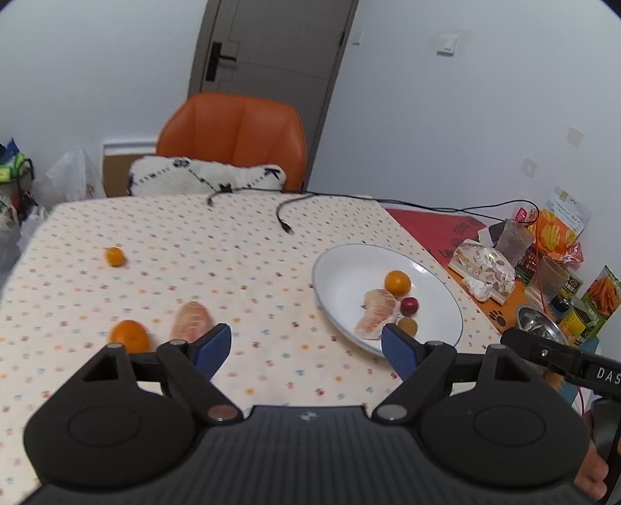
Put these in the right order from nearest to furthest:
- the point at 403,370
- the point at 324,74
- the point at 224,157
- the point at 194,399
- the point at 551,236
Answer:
the point at 194,399
the point at 403,370
the point at 551,236
the point at 224,157
the point at 324,74

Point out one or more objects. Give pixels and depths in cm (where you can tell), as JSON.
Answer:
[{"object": "peeled pink citrus segment", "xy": [376, 318], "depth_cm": 32.4}, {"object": "small red fruit", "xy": [408, 306], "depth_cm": 35.4}, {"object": "small yellow-brown fruit", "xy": [407, 325]}, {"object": "cream cloth", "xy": [241, 248], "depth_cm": 41.0}, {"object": "tiny orange", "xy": [115, 256], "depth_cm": 30.8}, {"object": "white plate", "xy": [341, 272], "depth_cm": 39.0}]

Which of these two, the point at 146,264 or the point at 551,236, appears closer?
the point at 146,264

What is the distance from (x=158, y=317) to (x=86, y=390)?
242 millimetres

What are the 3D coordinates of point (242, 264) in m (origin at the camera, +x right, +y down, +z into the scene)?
(-0.088, 0.006, 0.385)

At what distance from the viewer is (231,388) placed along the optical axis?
0.236 m

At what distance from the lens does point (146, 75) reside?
3.751 feet

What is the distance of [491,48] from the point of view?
2.246 feet

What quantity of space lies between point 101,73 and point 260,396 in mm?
1723

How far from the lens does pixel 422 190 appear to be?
3.683 ft

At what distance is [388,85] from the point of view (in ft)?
3.972

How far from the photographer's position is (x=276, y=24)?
123.5 centimetres

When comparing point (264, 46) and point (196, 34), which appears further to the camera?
point (264, 46)

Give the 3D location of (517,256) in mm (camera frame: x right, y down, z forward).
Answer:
(456, -7, 507)

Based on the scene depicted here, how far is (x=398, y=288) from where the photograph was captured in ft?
1.227

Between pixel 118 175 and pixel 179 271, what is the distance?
4.605 ft

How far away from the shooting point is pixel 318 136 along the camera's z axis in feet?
5.961

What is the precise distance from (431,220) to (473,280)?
0.291 metres
